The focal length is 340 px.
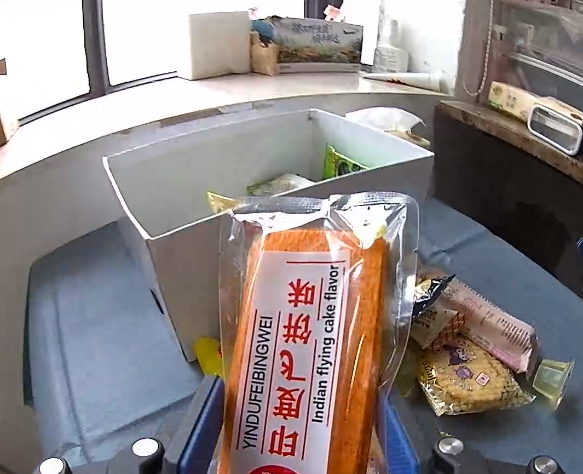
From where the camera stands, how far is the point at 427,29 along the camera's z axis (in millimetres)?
712

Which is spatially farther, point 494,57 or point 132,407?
point 494,57

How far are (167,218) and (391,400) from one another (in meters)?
0.37

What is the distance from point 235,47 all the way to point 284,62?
0.425 feet

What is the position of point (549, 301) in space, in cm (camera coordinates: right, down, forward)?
(31.3, 6.3, 31.4)

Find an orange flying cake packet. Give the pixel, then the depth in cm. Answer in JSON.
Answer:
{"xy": [305, 386], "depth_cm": 10.1}

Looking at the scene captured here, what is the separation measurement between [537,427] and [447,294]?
147mm

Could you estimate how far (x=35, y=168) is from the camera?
0.33m

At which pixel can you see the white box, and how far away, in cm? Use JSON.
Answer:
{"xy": [174, 244], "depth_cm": 19.6}

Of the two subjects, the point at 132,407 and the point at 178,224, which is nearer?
the point at 132,407

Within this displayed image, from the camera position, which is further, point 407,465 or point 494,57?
point 494,57

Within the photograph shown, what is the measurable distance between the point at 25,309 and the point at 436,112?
2.962 feet

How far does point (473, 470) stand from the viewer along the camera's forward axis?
0.186 ft

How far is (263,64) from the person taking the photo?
2.482 ft

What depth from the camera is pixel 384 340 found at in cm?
10.9

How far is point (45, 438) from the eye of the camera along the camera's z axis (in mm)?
180

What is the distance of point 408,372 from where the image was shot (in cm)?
21.8

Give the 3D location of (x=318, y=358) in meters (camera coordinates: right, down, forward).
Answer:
(0.009, 0.040, 0.105)

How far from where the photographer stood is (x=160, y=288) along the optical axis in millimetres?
205
